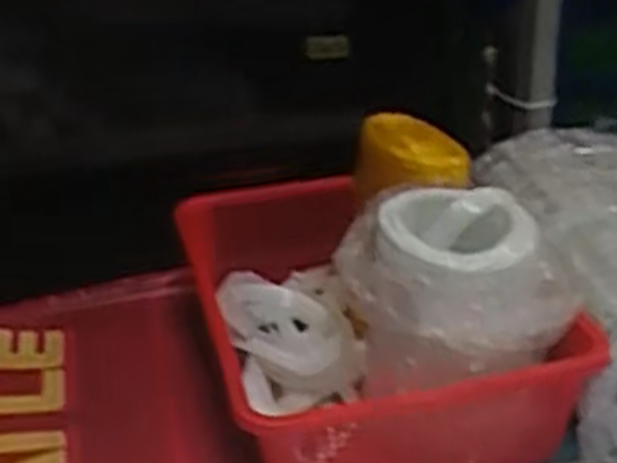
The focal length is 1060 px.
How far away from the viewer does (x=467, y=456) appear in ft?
2.627

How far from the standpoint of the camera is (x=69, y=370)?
3.163ft

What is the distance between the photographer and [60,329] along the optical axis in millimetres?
1006

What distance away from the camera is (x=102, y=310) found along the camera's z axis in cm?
103.5

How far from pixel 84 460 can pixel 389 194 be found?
32.0 cm

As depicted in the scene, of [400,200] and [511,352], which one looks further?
[400,200]

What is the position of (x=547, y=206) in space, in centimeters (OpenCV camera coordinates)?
(21.4, -2.3, 94.3)

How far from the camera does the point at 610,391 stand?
765 millimetres

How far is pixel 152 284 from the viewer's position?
3.531 ft

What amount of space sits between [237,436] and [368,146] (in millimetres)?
288

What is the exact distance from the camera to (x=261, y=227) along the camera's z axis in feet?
3.375

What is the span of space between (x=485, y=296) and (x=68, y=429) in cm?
37.7

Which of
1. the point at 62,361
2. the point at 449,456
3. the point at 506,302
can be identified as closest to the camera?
the point at 506,302

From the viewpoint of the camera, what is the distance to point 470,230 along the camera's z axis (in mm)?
813

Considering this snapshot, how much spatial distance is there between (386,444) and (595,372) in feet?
0.547

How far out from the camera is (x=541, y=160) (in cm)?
106.2

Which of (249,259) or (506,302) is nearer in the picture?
(506,302)

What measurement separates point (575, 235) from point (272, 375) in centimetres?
28.8

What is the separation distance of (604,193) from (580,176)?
0.166 feet

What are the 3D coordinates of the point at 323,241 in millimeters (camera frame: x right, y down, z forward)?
(15, 10, 1043)

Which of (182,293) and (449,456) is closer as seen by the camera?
(449,456)

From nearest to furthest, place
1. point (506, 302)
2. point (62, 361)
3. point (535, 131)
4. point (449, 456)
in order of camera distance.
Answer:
1. point (506, 302)
2. point (449, 456)
3. point (62, 361)
4. point (535, 131)

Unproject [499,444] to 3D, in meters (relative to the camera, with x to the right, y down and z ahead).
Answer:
(0.145, 0.162, 0.794)
